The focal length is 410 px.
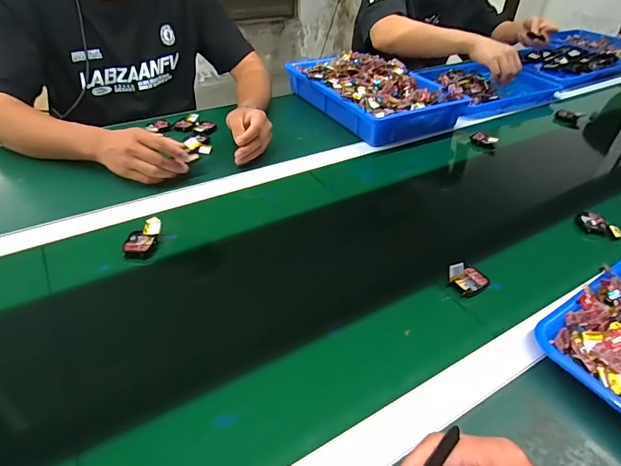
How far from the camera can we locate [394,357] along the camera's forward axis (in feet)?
1.396

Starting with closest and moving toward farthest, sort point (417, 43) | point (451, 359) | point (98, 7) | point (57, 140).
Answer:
point (451, 359), point (57, 140), point (98, 7), point (417, 43)

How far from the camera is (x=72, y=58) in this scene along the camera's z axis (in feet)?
2.566

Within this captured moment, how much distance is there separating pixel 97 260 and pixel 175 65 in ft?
1.833

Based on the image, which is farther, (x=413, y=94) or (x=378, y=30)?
(x=378, y=30)

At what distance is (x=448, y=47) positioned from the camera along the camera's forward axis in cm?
96.6

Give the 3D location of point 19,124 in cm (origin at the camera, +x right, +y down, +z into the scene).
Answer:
(-48.3, -17.9, 67.3)

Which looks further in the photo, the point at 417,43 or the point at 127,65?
the point at 417,43

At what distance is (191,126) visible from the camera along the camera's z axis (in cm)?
79.7

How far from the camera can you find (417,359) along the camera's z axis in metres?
0.424

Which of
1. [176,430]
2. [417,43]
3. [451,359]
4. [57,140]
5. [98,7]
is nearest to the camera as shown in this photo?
[176,430]

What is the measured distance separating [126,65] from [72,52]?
0.097 metres

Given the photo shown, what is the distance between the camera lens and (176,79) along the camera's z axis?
91.8 cm

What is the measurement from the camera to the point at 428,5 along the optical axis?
1231 millimetres

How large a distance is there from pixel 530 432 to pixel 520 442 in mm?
13

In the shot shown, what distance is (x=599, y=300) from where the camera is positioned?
0.447 metres

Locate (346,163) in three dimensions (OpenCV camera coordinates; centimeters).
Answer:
(6.6, -12.8, 75.0)

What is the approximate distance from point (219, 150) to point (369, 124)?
0.279 metres

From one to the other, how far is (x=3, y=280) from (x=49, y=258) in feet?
0.488

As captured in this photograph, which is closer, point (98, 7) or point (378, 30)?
point (98, 7)

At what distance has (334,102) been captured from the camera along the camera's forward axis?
0.822 m

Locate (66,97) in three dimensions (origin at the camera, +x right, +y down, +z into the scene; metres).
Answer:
(-0.483, -0.268, 0.806)

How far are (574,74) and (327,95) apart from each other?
78.4cm
